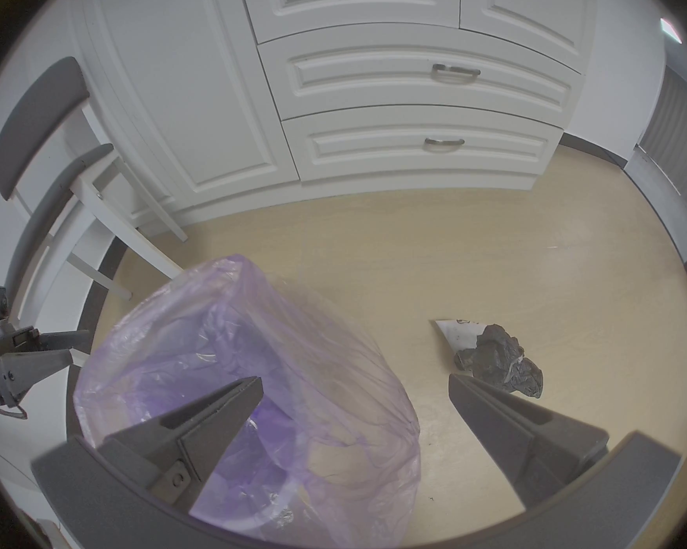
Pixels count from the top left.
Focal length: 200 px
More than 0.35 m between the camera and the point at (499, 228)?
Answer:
Yes.
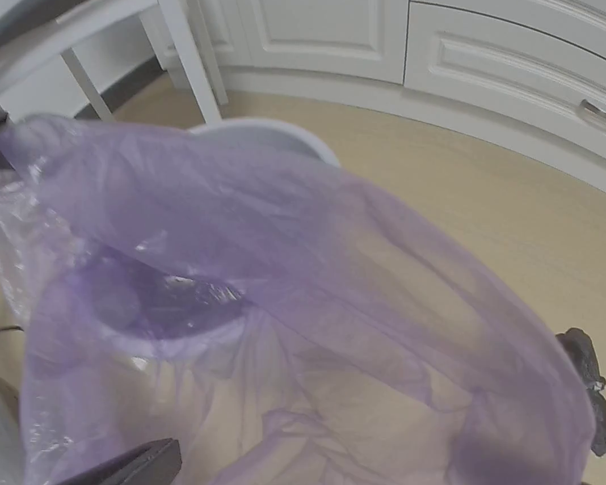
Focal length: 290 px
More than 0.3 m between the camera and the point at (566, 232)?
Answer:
Yes.
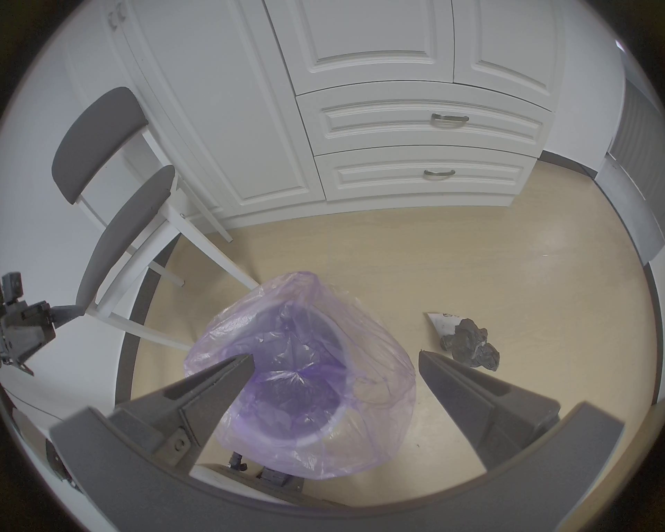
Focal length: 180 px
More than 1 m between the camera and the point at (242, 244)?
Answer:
No.
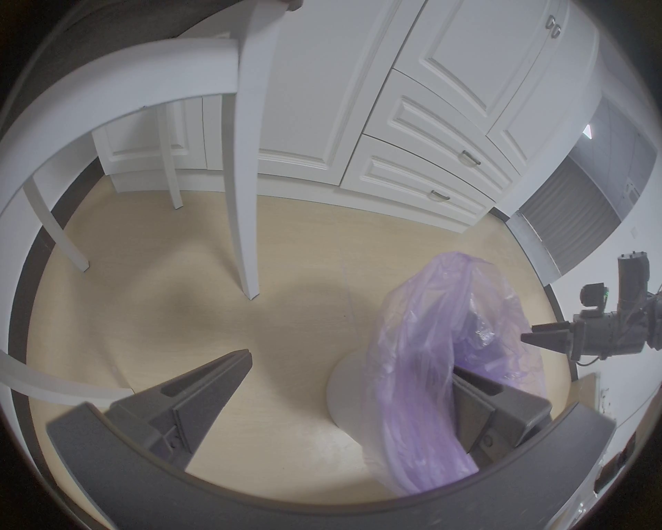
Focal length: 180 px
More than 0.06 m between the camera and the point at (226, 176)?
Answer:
Yes.
